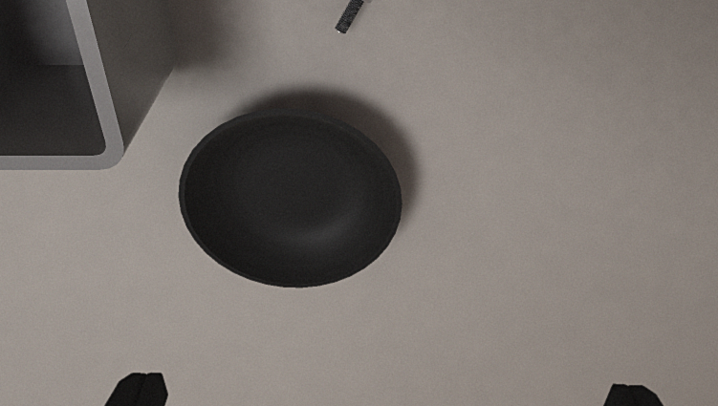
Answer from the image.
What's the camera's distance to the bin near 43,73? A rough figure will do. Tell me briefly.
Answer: Looks like 28 cm.
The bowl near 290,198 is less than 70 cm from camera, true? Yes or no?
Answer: yes
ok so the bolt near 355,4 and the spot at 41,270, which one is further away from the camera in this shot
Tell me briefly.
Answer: the spot at 41,270
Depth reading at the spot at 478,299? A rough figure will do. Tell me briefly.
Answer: Close to 39 cm.
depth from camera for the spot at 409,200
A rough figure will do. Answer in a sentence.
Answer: I'd say 34 cm.
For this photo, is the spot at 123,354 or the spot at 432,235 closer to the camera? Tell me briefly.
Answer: The spot at 432,235, I think.
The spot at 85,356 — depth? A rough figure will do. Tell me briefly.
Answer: Depth: 42 cm.
